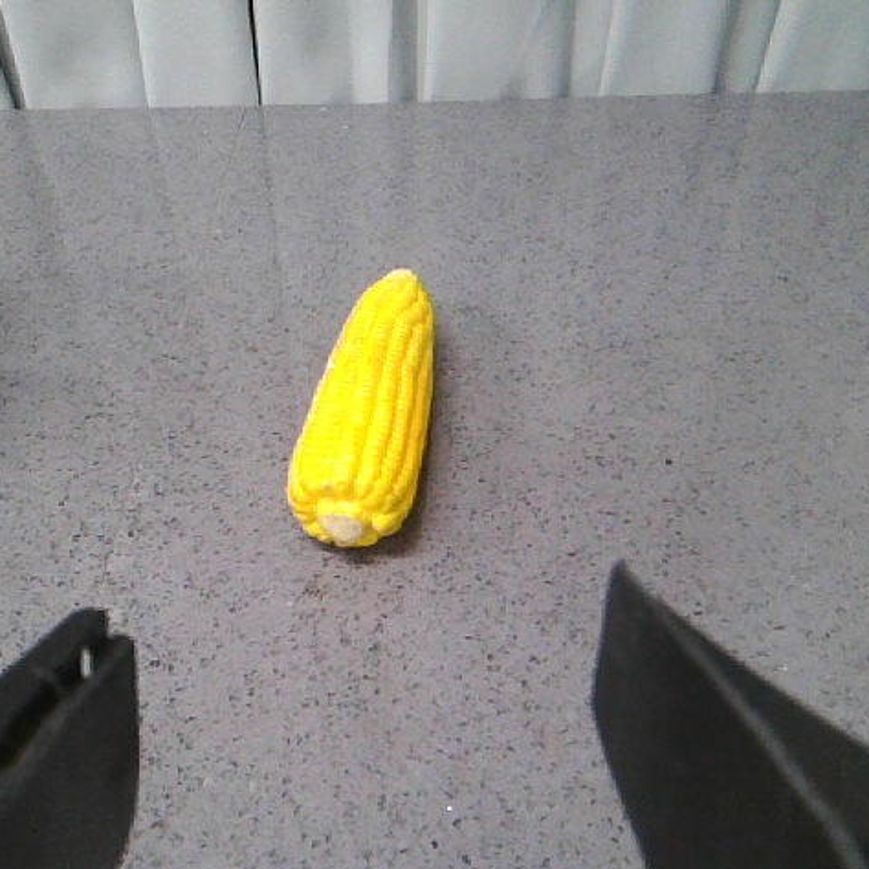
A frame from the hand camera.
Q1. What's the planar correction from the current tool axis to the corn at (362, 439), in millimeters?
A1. right: 3, down: 60

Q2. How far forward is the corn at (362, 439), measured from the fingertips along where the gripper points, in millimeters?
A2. 229

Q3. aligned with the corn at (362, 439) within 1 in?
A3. No

